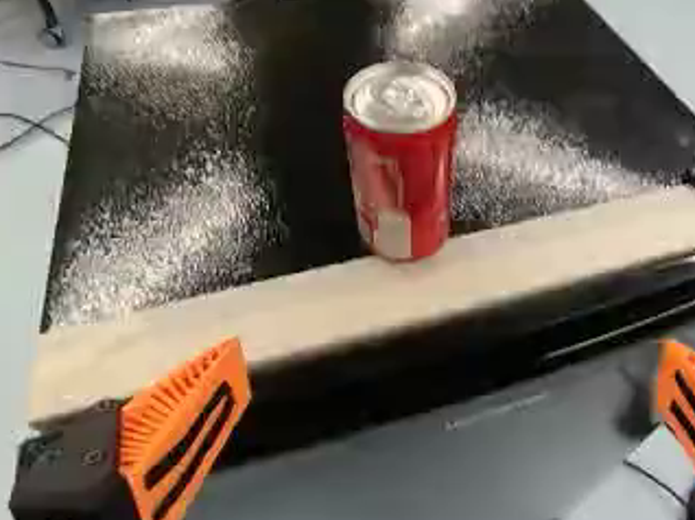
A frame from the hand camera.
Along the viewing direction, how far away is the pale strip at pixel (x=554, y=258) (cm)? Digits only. 30.7
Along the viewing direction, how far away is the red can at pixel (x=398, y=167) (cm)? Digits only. 25.9
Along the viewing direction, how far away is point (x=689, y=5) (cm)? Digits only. 196.9
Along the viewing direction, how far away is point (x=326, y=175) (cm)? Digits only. 36.8
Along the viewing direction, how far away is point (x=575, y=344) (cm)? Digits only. 29.5
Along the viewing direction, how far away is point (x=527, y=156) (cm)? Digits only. 36.4
